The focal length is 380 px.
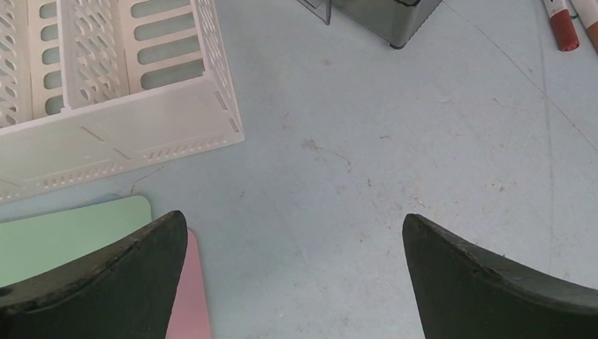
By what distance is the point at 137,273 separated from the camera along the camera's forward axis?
0.347 feet

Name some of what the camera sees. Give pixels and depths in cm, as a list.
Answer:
- pink sheet [190,319]: 25.3 cm

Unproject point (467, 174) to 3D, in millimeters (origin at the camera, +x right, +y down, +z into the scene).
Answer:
(121, 4, 274)

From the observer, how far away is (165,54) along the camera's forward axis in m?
0.314

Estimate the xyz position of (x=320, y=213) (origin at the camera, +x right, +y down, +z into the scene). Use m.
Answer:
(0.015, 0.032, 0.271)

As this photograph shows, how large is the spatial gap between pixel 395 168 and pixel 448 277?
0.178 meters

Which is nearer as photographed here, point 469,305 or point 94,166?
point 469,305

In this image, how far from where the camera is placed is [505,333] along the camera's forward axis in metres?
0.077

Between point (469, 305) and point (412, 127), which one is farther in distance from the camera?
point (412, 127)

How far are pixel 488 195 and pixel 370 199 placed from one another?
0.084 metres

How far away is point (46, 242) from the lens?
27.3 cm

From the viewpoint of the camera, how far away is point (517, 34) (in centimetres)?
30.5

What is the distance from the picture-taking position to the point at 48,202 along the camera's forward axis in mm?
284

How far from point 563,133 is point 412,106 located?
0.363 feet

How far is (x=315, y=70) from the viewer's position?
1.000ft

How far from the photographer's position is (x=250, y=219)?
0.893ft

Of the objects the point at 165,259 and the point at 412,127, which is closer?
the point at 165,259

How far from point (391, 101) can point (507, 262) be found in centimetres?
21.2
